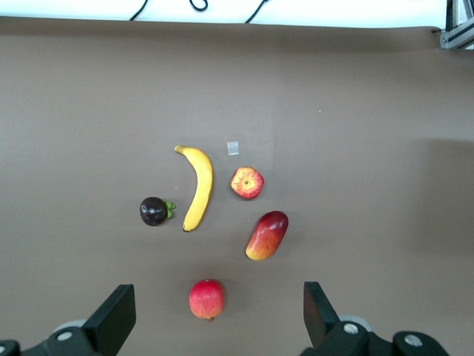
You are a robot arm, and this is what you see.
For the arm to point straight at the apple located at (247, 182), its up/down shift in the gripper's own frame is 2.2 centimeters up.
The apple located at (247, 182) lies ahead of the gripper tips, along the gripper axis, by 43.6 centimeters.
